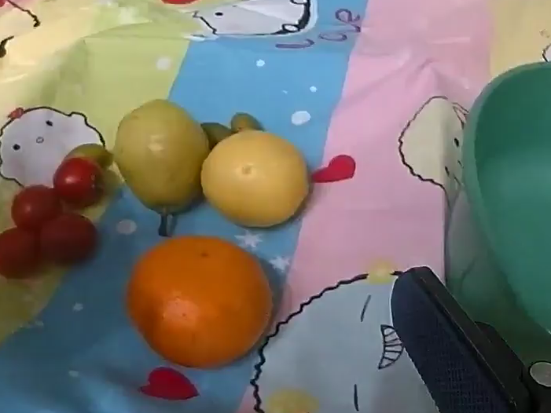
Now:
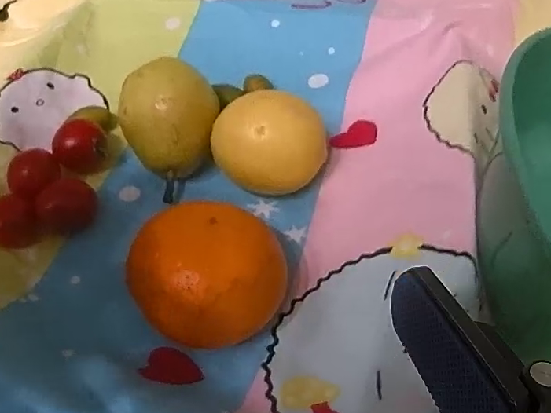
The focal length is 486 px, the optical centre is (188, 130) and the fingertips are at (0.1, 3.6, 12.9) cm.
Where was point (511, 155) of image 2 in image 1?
[471, 192]
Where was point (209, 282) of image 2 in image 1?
[201, 308]
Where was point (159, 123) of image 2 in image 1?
[153, 163]
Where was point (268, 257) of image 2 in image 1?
[254, 285]
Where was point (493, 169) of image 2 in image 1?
[459, 202]
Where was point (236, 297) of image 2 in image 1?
[226, 321]
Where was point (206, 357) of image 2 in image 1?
[200, 375]
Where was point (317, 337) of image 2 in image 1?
[299, 355]
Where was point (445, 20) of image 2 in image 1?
[422, 55]
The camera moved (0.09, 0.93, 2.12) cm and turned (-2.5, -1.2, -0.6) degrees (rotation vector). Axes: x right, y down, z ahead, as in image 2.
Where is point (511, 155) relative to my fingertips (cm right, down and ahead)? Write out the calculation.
Match in image 1: (471, 192)
Lens distortion: too large to triangulate
Depth by eye: about 13.9 cm
Right of the camera: about 11.0 cm
Down from the camera: about 0.9 cm
Offset = (right, down, depth) - fingertips = (11.0, 0.9, 13.9) - (0.1, 3.6, 12.9) = (10.9, -2.7, 1.0) cm
Between the fingers? no
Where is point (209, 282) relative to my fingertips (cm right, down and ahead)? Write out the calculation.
Match in image 1: (201, 308)
Lens distortion: small
Without the rotation = (201, 308) rotated by (2.5, 1.2, 0.6) degrees = (209, 285)
Shift in y = 285 - 282 = 3 px, too small to triangulate
Depth by eye: about 17.2 cm
Right of the camera: about 0.7 cm
Down from the camera: about 5.6 cm
Offset = (right, down, depth) - fingertips = (0.7, 5.6, 17.2) - (0.1, 3.6, 12.9) = (0.6, 2.0, 4.3) cm
Between the fingers? no
